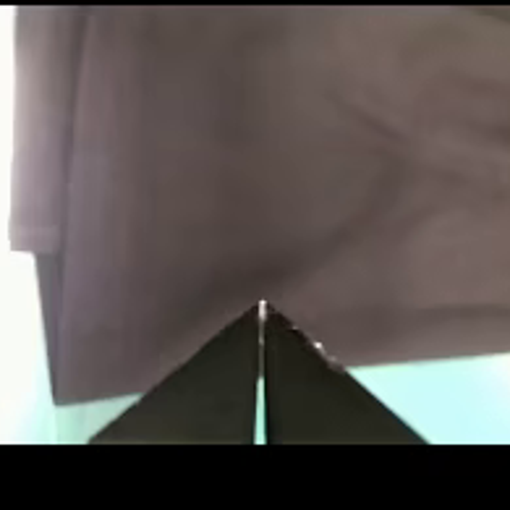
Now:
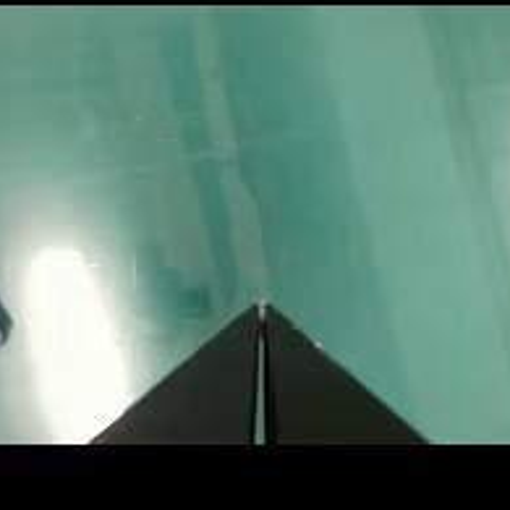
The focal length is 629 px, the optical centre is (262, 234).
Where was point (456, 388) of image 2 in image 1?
out of view
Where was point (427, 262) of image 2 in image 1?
out of view
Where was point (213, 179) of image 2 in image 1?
out of view
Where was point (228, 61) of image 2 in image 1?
out of view
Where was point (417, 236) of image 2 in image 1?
out of view
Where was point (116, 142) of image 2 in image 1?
out of view
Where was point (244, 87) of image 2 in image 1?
out of view
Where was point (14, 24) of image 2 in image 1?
out of view
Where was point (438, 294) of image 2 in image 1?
out of view
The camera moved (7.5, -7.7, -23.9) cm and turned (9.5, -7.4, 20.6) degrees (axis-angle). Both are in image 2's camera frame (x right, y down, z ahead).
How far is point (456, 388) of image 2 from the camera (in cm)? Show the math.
Same point in image 1: out of view, so can't triangulate
Estimated depth ≈ 52.2 cm
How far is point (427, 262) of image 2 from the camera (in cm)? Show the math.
Same point in image 1: out of view, so can't triangulate
Estimated depth ≈ 51.5 cm
